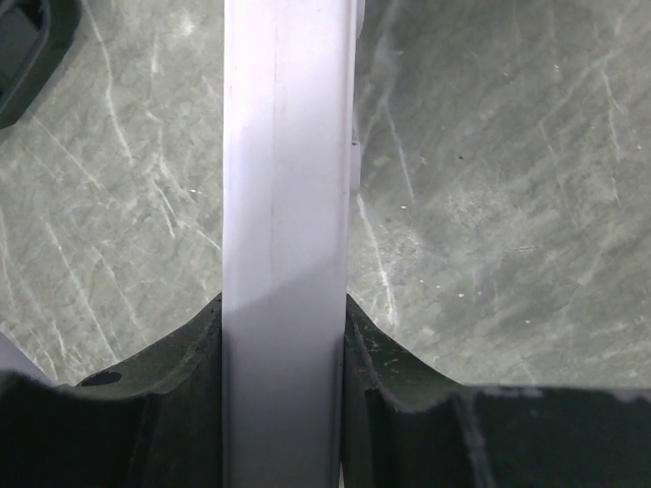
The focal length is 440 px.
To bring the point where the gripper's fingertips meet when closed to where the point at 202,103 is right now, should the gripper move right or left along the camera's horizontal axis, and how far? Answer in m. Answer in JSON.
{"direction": "left", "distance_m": 0.061}

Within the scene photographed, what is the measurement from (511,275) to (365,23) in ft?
0.54

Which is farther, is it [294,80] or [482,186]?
[482,186]

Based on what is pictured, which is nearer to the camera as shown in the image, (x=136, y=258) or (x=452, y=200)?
(x=452, y=200)

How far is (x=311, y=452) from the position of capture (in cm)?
11.0

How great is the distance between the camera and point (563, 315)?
10.70 inches

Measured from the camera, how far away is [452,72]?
226 mm

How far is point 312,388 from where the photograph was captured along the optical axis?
0.11 meters

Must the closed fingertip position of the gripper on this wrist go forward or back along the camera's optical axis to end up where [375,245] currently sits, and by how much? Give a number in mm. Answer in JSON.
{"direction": "forward", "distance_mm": 126}

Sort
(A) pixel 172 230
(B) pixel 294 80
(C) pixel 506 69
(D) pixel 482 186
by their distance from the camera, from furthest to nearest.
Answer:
(A) pixel 172 230 → (D) pixel 482 186 → (C) pixel 506 69 → (B) pixel 294 80

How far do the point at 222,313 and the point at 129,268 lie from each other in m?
0.25

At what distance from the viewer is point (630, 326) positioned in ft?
0.88

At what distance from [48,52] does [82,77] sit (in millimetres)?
28

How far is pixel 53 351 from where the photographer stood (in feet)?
1.22

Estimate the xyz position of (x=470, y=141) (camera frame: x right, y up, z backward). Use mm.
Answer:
(78, 55, -239)

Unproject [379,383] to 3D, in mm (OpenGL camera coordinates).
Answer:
(9, -24, -74)

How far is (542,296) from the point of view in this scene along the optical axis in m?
0.27

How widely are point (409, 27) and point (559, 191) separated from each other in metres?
0.12

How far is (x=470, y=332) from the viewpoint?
0.29 m

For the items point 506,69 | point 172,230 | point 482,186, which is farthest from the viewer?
point 172,230

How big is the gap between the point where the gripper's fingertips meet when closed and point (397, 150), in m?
0.13

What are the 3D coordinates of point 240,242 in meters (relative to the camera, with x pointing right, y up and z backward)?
(-0.019, 0.000, -0.100)

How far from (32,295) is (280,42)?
355mm

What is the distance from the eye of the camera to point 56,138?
0.28 m

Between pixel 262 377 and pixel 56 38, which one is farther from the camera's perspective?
pixel 56 38

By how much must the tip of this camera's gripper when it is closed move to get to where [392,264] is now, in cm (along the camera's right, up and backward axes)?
(5.3, 0.5, -12.9)

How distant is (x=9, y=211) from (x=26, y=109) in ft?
0.29
